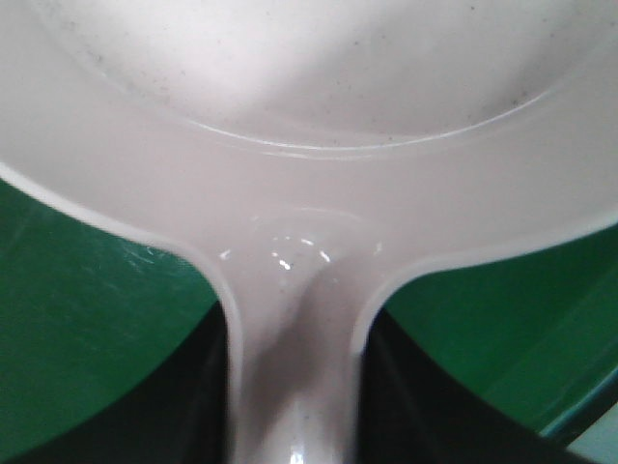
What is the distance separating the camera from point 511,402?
19.9cm

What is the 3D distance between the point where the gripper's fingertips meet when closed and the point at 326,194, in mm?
36

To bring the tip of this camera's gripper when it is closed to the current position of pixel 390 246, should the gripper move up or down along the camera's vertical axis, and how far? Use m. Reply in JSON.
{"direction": "up", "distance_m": 0.022}

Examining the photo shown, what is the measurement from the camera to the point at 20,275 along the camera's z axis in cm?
19.8

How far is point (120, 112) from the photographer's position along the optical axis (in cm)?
14.0

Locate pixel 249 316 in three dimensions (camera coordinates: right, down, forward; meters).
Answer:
(-0.009, 0.022, 0.099)

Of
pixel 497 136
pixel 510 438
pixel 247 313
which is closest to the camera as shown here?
pixel 510 438

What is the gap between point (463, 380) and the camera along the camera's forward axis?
197 mm

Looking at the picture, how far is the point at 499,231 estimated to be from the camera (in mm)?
108

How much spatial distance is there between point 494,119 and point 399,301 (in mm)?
74

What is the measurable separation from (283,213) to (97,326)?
0.415ft

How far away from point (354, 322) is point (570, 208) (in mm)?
55

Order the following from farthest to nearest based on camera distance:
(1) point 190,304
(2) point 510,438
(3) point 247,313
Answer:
(1) point 190,304 > (3) point 247,313 > (2) point 510,438

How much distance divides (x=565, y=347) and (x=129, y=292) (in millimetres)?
175

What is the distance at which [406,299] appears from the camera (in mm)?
183

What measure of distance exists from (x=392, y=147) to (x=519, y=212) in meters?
0.050

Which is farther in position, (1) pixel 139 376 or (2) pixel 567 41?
(1) pixel 139 376

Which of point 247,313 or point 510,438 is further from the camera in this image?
point 247,313

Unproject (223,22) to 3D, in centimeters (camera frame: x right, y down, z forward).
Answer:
(-2.1, -5.6, 14.2)

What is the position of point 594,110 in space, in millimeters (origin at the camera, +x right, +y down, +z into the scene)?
(68, -23, 109)

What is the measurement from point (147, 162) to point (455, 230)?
7.7 centimetres

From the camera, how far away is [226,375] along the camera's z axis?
3.38 inches

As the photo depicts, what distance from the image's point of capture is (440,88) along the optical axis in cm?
14.5

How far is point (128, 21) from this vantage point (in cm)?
14.3

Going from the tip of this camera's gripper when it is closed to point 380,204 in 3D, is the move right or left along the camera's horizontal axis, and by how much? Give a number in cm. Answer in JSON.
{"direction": "right", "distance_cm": 2.1}

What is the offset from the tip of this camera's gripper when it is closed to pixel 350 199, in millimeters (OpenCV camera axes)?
(14, -33, 1)

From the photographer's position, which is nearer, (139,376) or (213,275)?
(213,275)
